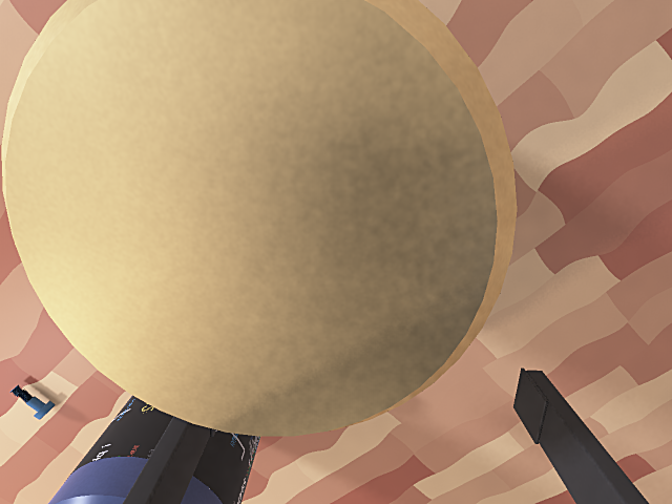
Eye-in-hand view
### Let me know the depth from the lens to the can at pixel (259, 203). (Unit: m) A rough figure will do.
0.05

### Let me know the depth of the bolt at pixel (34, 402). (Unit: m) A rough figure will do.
0.20

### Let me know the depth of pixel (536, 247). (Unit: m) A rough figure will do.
0.16

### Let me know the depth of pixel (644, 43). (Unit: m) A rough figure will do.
0.13

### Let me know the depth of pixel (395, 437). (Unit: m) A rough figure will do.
0.20

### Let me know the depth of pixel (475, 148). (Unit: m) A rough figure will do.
0.04

